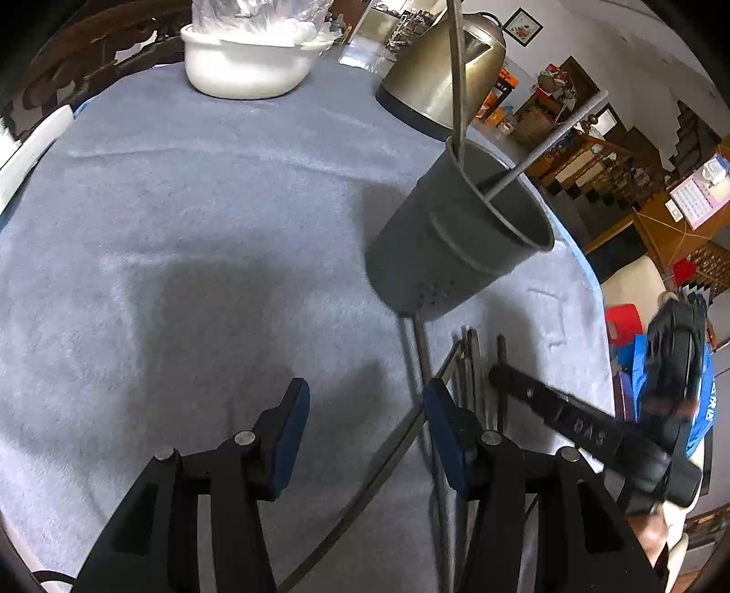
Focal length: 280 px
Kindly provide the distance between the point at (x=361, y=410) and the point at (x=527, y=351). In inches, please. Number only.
7.3

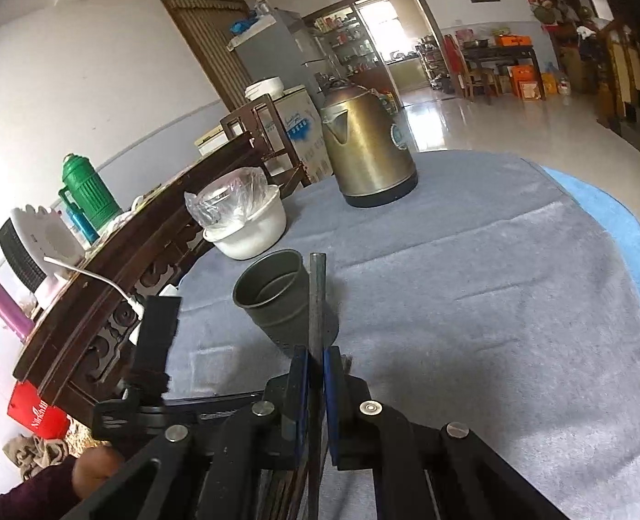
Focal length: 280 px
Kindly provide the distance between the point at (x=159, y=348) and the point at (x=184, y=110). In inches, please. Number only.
90.2

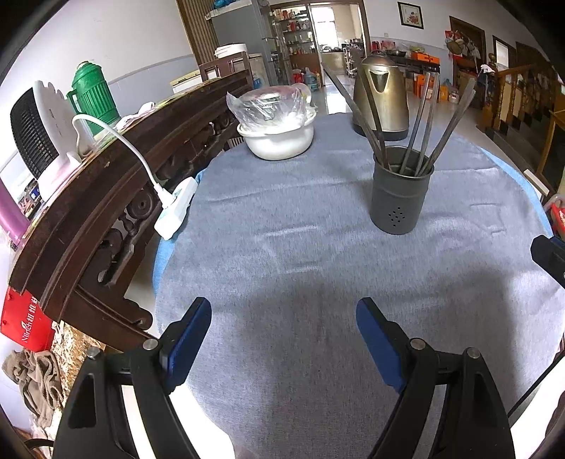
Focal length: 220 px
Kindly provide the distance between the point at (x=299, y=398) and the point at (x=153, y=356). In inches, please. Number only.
6.9

